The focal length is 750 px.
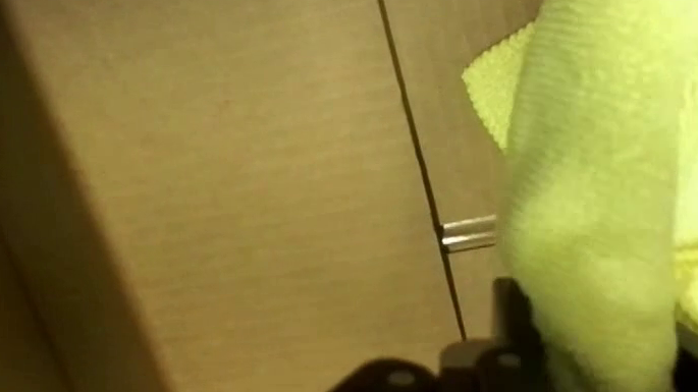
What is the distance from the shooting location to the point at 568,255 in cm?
13.3

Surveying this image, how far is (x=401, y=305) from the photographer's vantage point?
0.884 ft

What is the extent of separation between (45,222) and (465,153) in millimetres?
159

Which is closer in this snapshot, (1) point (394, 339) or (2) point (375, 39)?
(2) point (375, 39)

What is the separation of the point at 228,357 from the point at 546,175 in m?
0.191

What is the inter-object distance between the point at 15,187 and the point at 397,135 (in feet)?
0.475

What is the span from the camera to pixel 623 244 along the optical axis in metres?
0.131

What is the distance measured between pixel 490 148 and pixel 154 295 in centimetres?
14.0

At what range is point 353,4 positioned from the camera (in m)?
0.238

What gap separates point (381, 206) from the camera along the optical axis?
25.8cm

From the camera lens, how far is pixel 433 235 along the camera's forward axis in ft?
0.845

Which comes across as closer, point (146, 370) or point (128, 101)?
point (128, 101)

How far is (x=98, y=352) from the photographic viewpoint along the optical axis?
308mm

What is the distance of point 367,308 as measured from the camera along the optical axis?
0.896 feet

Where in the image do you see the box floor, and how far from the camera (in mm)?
(216, 160), 268 mm

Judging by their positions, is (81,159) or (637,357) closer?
(637,357)

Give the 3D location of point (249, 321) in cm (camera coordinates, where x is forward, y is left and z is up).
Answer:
(28.7, 3.7, -4.8)

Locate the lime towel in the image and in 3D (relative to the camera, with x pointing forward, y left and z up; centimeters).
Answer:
[664, 78], at (13.1, -5.7, 2.1)

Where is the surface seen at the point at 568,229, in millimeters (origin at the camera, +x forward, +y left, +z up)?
(133, -40, -6)
